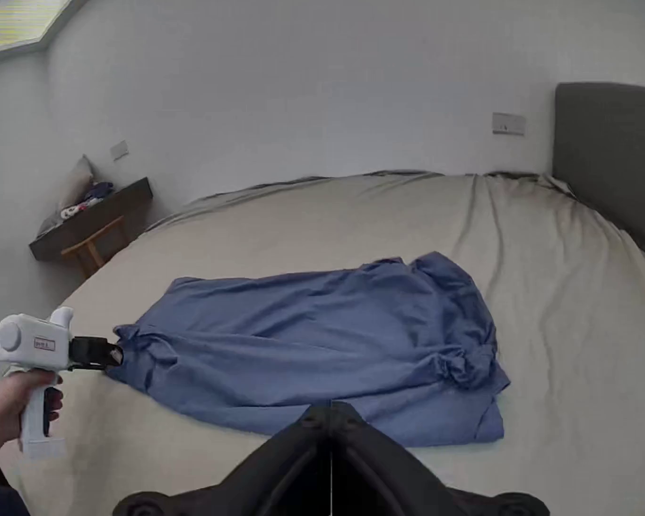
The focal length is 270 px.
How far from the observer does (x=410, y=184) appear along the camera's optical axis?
3.304 ft

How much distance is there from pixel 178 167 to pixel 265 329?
1395mm

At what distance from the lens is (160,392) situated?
0.323m

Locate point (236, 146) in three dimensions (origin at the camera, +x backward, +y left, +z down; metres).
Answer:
(-1.286, 0.440, -0.583)

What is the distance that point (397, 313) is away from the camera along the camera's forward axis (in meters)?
0.397

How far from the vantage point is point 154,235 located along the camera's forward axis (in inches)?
41.43

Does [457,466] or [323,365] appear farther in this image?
[323,365]

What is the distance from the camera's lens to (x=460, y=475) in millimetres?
177

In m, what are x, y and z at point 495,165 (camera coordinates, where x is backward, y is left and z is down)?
(-1.074, -0.814, -0.471)

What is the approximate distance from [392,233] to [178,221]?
3.200 feet

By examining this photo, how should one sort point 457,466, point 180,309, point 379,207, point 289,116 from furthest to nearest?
point 289,116
point 379,207
point 180,309
point 457,466

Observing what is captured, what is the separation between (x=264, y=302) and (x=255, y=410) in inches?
8.74

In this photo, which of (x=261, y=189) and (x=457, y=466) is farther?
(x=261, y=189)

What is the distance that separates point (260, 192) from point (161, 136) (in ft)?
2.498

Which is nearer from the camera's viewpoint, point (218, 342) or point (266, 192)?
point (218, 342)

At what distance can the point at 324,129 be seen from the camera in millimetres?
1174

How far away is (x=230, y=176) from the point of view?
137.5 cm

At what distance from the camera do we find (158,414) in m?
0.290

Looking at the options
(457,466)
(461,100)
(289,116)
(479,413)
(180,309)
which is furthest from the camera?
(289,116)

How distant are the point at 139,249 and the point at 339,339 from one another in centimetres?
96.6

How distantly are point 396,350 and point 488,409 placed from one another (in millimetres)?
144

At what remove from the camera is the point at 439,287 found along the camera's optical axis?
1.353 ft

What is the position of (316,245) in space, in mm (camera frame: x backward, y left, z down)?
(-649, 15, -29)
